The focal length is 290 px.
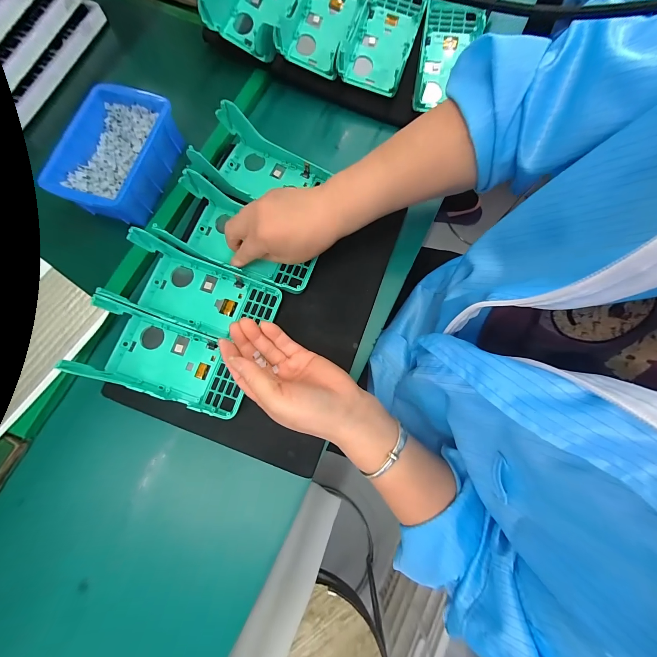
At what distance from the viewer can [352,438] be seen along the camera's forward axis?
0.801 feet

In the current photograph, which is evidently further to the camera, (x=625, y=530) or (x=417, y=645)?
(x=417, y=645)

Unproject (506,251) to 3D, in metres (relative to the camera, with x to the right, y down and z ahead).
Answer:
(0.144, -0.062, 0.236)

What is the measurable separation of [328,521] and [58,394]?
0.45m

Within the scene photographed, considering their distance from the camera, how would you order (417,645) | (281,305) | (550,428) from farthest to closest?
(417,645), (281,305), (550,428)

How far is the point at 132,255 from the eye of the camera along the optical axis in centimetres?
34.7

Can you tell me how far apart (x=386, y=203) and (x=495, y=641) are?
348 mm

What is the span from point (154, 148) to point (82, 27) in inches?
10.63

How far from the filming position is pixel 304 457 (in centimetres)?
30.9

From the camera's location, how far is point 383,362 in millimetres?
373

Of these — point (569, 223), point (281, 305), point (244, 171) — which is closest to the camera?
point (569, 223)

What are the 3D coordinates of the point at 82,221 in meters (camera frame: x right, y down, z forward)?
(-0.303, -0.132, 0.359)

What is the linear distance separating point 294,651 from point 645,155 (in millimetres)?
769

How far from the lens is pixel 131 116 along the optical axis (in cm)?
34.9

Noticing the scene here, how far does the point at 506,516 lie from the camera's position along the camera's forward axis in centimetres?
21.1

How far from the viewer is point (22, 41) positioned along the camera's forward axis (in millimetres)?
373

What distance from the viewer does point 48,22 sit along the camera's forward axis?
38.2cm

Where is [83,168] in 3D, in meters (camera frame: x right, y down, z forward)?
(-0.286, -0.187, 0.341)

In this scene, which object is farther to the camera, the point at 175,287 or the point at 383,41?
the point at 383,41

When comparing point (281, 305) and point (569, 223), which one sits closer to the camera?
point (569, 223)

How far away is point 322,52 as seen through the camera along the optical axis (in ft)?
1.27

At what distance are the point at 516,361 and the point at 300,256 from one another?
210mm

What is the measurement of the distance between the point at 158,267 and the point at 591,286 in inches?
15.27
